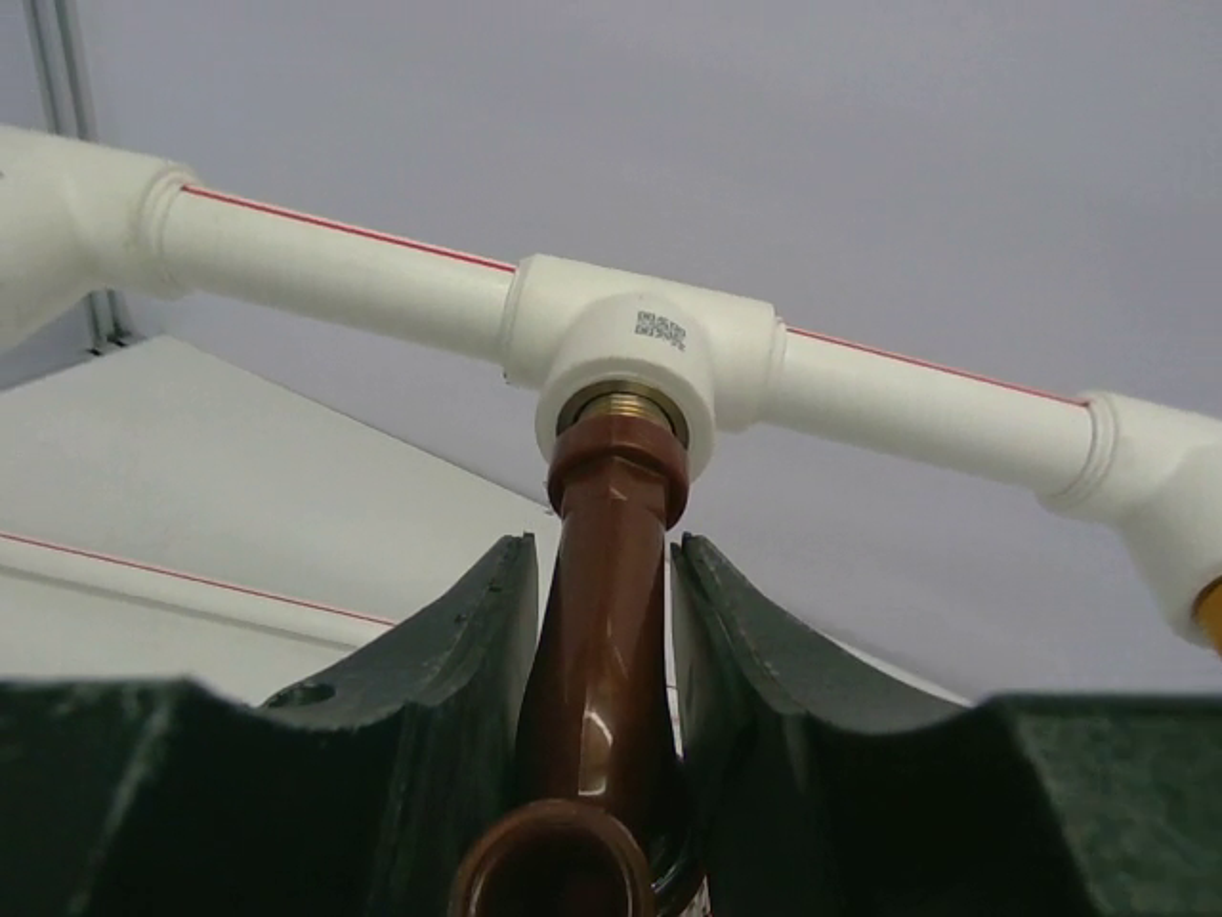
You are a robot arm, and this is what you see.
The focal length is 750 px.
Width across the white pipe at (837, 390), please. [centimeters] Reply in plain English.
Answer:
The span of the white pipe at (837, 390) from edge to edge is 2.3 centimeters.
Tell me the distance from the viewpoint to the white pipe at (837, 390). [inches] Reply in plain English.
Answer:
The camera sees the white pipe at (837, 390) at a depth of 7.0 inches.
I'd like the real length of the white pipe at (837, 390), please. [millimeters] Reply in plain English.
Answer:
In real life, the white pipe at (837, 390) is about 78 millimeters long.
